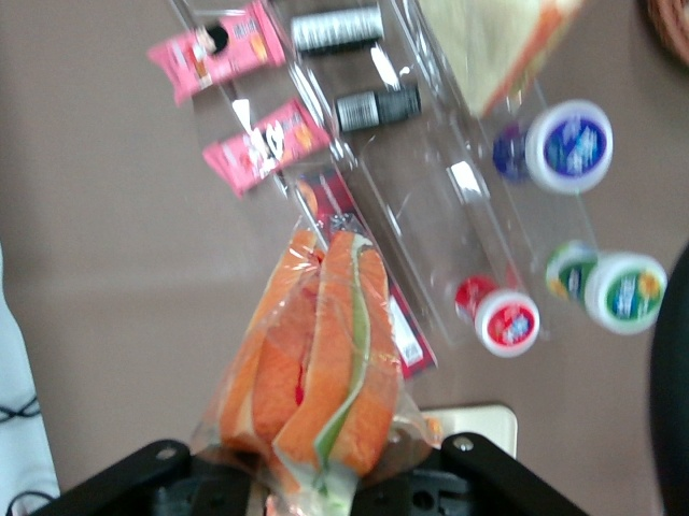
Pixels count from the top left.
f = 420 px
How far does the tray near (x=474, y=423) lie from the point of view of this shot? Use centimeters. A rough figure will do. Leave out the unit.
58
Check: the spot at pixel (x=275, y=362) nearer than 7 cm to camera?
No.
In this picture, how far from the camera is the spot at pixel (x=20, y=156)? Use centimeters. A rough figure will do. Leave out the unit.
47
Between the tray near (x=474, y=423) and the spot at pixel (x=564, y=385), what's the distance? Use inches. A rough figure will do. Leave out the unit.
5
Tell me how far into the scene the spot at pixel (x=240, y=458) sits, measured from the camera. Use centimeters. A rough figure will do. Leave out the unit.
10
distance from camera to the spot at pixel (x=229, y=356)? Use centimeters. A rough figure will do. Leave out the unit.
54
